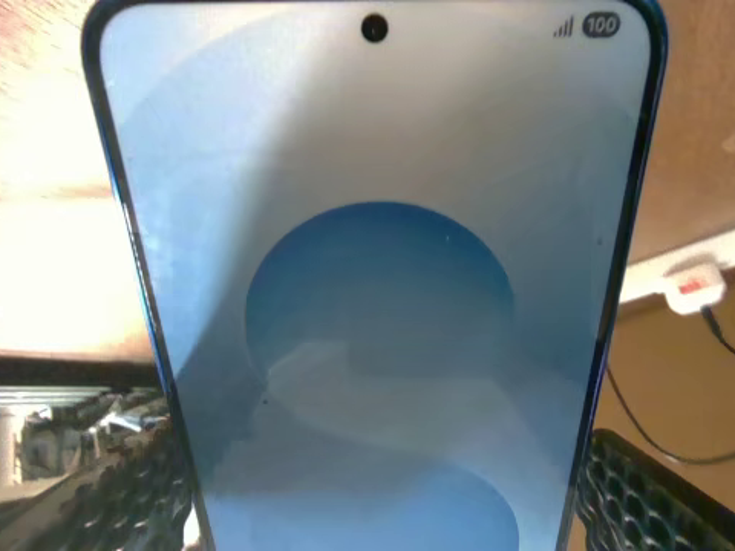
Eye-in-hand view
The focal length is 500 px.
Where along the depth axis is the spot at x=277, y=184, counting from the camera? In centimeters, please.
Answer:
7.3 centimeters
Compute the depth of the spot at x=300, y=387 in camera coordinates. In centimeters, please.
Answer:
8.6 centimeters
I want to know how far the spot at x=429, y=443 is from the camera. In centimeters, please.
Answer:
9.0 centimeters
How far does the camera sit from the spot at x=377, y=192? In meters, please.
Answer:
0.072 meters
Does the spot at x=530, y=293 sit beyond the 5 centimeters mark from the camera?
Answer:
yes
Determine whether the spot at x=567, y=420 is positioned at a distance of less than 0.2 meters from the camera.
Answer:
yes
